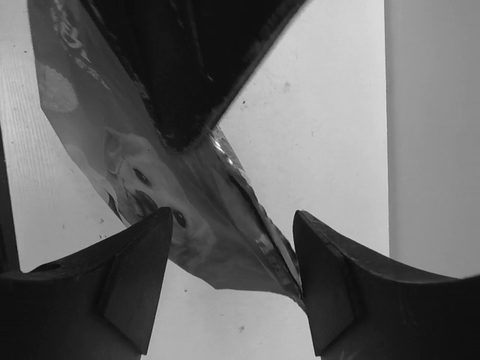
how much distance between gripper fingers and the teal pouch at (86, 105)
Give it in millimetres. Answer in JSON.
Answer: {"answer_mm": 126}
